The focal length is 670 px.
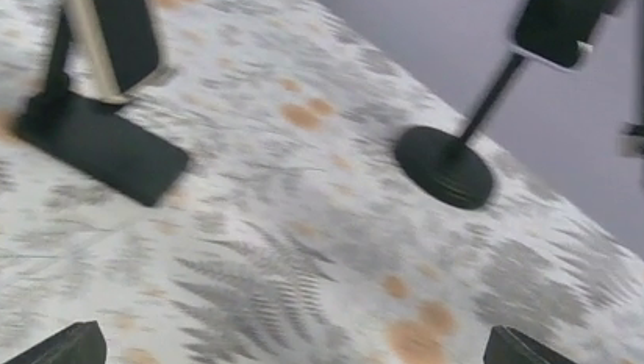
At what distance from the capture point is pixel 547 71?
0.822 m

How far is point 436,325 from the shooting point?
1.589 feet

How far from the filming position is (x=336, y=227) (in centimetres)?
52.6

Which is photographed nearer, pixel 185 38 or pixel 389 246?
pixel 389 246

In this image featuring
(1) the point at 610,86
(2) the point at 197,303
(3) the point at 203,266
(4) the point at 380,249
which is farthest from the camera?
(1) the point at 610,86

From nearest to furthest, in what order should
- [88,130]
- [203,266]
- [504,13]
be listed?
[203,266] → [88,130] → [504,13]

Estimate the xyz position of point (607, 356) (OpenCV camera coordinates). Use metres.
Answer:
(0.236, 0.145, 0.546)

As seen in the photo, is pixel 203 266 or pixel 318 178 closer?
pixel 203 266

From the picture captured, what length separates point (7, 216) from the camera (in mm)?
394

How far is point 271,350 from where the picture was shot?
1.307ft

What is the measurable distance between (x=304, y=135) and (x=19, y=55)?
0.797 feet

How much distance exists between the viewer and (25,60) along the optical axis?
1.719ft

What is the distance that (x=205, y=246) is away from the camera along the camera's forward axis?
0.446 metres

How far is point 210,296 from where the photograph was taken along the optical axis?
41.3 centimetres

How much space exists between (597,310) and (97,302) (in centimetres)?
44.1

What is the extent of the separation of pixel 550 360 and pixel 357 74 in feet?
2.213

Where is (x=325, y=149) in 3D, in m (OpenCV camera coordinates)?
(0.003, -0.028, 0.616)

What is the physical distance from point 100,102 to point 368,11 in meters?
0.522

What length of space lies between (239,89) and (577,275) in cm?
36.1

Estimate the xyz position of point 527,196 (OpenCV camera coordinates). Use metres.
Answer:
(0.217, 0.016, 0.718)

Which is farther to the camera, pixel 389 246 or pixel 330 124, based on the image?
pixel 330 124

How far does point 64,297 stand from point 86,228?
6.0cm

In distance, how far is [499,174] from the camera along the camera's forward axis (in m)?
0.728
